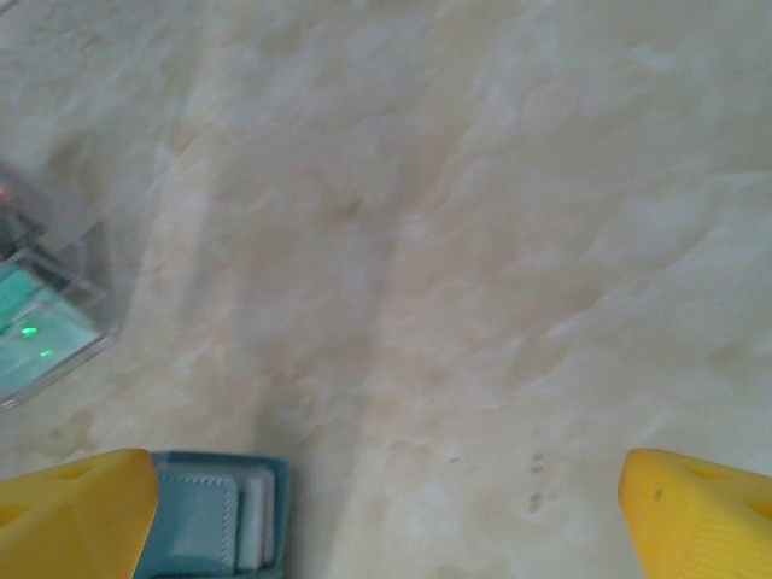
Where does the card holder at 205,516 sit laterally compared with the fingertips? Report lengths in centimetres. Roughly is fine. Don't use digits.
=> Left by seven centimetres
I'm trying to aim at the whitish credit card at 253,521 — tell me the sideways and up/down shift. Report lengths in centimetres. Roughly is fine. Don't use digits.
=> Left by five centimetres, down by nine centimetres
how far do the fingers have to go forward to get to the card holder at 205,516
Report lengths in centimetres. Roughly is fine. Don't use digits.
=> Six centimetres
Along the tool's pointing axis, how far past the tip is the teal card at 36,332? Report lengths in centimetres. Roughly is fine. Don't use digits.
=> Seventeen centimetres
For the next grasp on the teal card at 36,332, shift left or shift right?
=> Left
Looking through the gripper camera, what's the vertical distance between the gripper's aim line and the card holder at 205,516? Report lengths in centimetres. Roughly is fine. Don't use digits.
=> Down by eight centimetres
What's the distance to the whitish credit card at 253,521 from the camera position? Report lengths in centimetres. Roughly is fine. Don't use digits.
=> Nineteen centimetres
